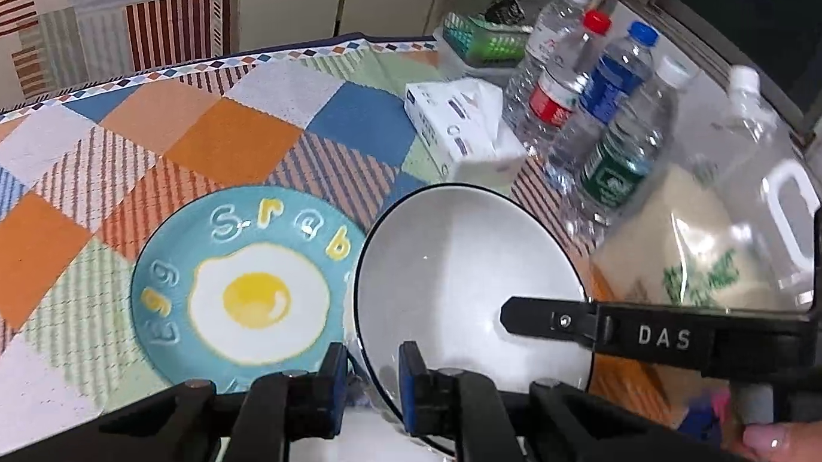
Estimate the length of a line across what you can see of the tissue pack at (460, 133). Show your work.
Actual size ≈ 9.0 cm
Endpoints: (426, 148), (501, 117)
Size in the image = √((501 − 426)² + (148 − 117)²) = 81 px
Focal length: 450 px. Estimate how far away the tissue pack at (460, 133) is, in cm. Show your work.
Depth = focal length × actual size / size in the image = 450 × 9.0 / 81 = 50.0 cm
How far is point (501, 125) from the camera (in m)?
0.480
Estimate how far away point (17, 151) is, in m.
0.420
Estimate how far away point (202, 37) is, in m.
1.172
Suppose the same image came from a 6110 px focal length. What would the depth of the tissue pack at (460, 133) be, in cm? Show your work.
Depth = focal length × actual size / size in the image = 6110 × 9.0 / 81 = 678.9 cm
